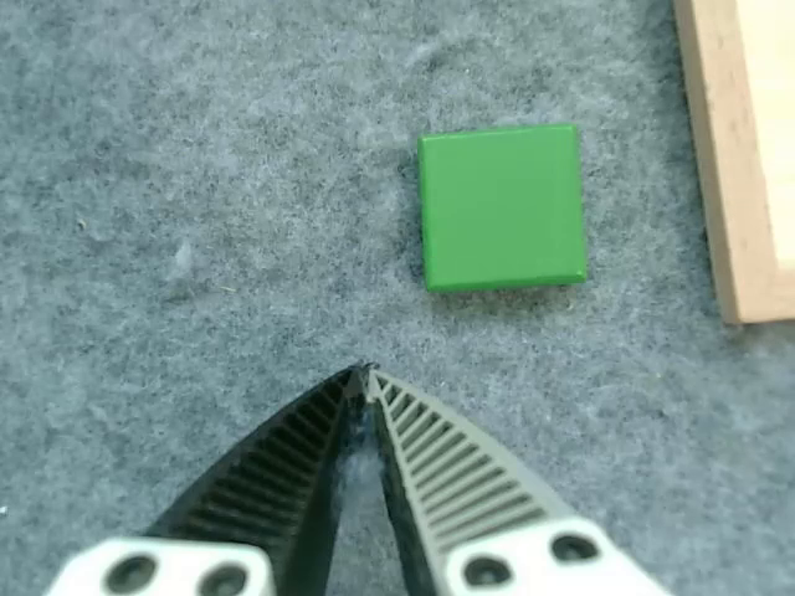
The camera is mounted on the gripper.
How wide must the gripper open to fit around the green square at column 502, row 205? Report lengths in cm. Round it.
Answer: 3 cm.
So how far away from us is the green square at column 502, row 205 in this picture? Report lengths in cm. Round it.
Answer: 12 cm.
